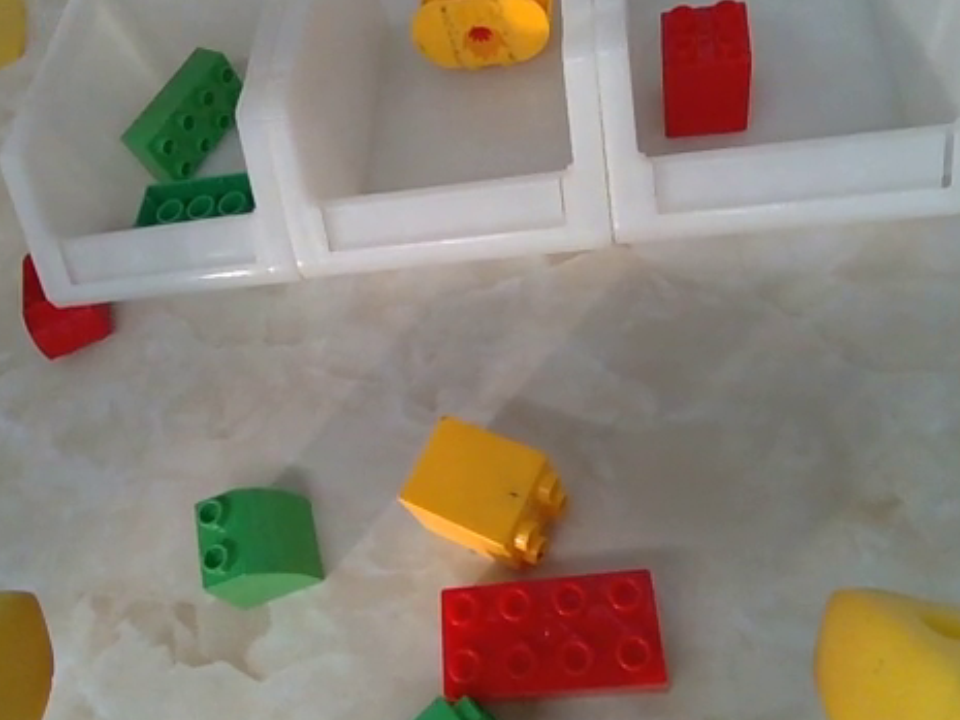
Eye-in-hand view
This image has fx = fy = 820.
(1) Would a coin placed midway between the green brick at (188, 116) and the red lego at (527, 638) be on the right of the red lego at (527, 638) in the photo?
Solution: no
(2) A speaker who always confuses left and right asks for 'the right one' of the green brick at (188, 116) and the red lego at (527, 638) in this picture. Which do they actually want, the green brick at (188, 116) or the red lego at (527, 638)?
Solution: the green brick
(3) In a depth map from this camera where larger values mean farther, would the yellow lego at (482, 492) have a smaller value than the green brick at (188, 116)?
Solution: yes
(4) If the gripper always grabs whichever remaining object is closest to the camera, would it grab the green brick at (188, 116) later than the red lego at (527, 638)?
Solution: yes
